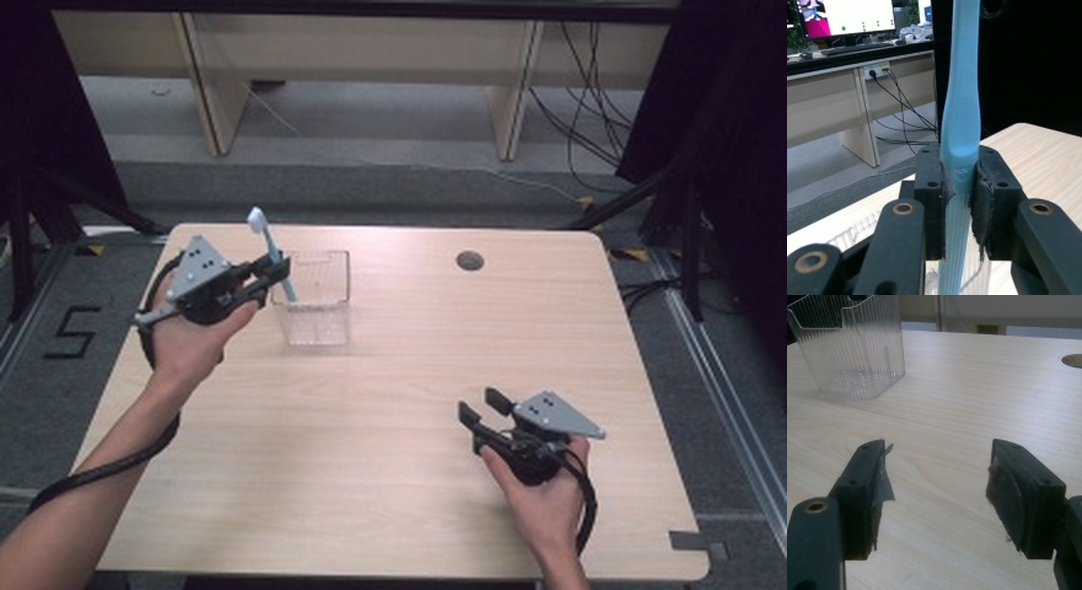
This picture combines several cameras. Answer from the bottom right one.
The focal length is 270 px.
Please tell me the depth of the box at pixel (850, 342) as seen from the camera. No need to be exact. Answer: 28 cm from the camera.
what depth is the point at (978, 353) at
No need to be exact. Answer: Roughly 41 cm from the viewpoint.
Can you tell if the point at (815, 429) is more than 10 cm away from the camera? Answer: yes
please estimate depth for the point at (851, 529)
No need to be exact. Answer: About 7 cm from the camera.
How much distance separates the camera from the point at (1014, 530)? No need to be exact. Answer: That's 8 cm.
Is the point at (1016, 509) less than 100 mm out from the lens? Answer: yes
